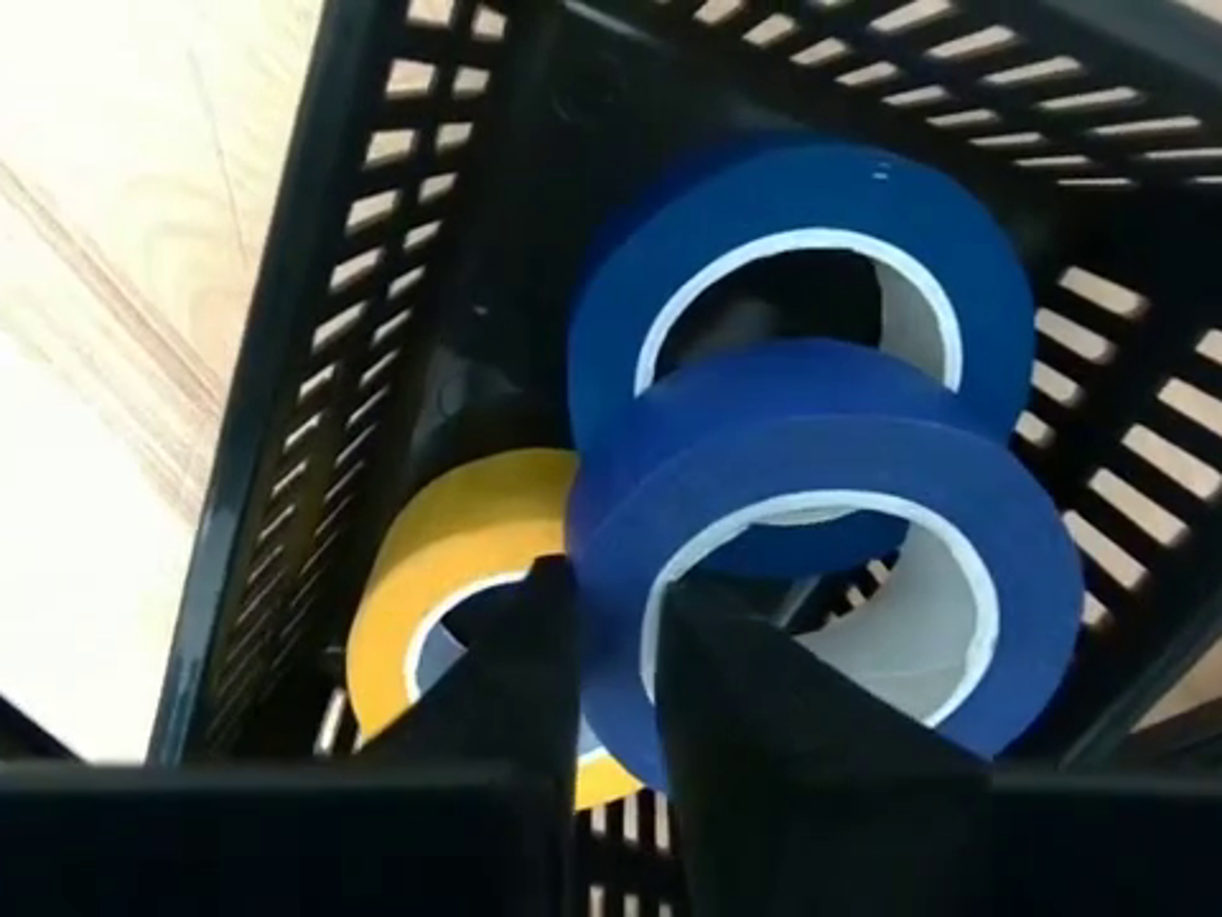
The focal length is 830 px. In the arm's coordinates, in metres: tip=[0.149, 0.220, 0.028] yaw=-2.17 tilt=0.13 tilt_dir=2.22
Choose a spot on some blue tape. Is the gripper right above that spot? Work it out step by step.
Blue tape: at (803, 424)
Where the gripper would land: (612, 465)
Error right in the image ≈ 0.018 m
Error up in the image ≈ 0.029 m
Image right, in the arm's axes = (cos(yaw), sin(yaw)) = (cos(-2.17), sin(-2.17)) = (-0.564, -0.826)
Image up, in the arm's axes = (-sin(yaw), cos(yaw)) = (0.826, -0.564)
Move = error right × image right + error up × image up = 0.018 × (-0.564, -0.826) + 0.029 × (0.826, -0.564) = (0.014, -0.031) m
Target = tip + move = (0.149, 0.220) + (0.014, -0.031) = (0.163, 0.189) m
Length of the move = √(0.014² + (-0.031)²) = 0.034 m
Lined up (within 0.02 m)? 0.034 ≥ 0.02, so no
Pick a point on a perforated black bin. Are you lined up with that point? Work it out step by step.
Perforated black bin: at (1146, 141)
Where the gripper would land: (612, 465)
Error right in the image ≈ 0.056 m
Error up in the image ≈ 0.056 m
Image right, in the arm's axes = (cos(yaw), sin(yaw)) = (cos(-2.17), sin(-2.17)) = (-0.564, -0.826)
Image up, in the arm's axes = (-sin(yaw), cos(yaw)) = (0.826, -0.564)
Move = error right × image right + error up × image up = 0.056 × (-0.564, -0.826) + 0.056 × (0.826, -0.564) = (0.015, -0.078) m
Target = tip + move = (0.149, 0.220) + (0.015, -0.078) = (0.164, 0.142) m
Length of the move = √(0.015² + (-0.078)²) = 0.079 m
Lined up (within 0.02 m)? 0.079 ≥ 0.02, so no
